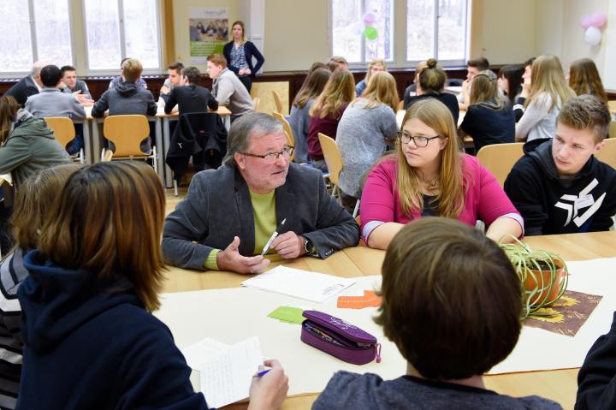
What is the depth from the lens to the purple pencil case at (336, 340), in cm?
173.7
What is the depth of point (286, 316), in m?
2.01
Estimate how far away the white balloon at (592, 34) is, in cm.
968.8
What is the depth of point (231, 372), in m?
1.67
